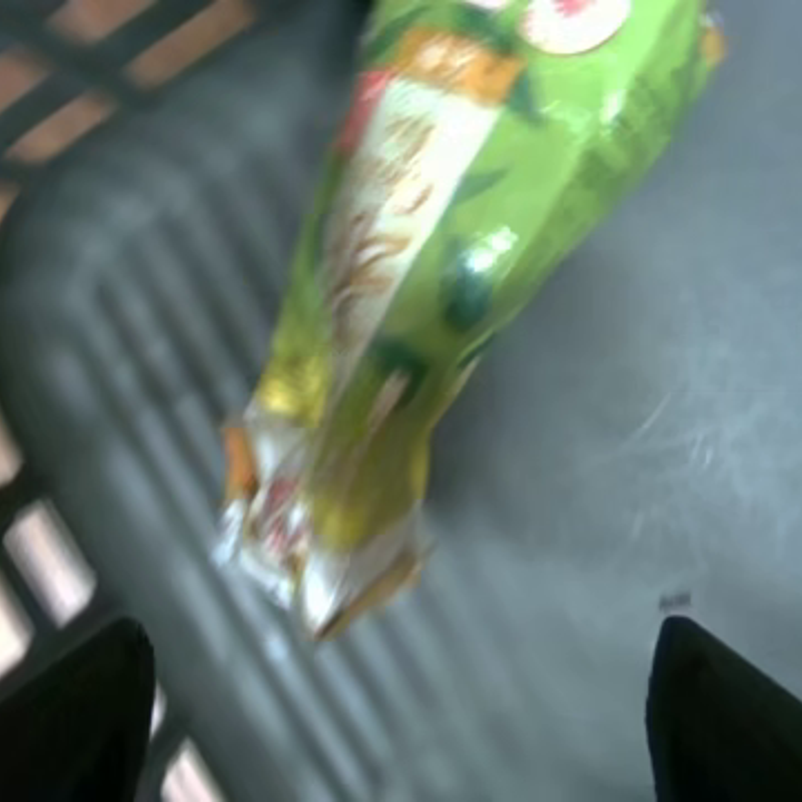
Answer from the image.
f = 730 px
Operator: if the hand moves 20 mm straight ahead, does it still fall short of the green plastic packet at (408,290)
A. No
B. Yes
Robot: B
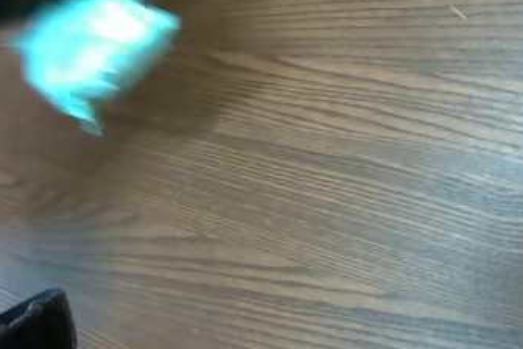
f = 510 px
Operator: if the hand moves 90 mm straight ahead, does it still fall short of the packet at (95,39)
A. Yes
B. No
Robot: A
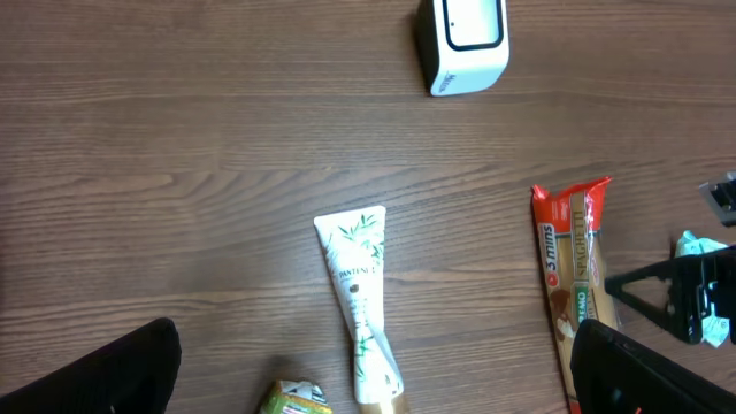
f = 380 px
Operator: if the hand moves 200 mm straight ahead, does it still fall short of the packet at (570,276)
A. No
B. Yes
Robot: B
